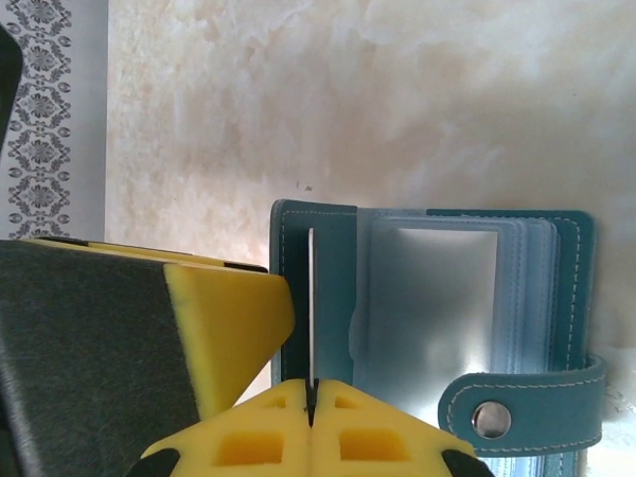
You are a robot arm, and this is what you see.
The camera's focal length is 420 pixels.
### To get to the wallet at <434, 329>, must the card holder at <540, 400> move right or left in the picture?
left

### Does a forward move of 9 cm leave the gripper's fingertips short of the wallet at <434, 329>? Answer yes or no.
no

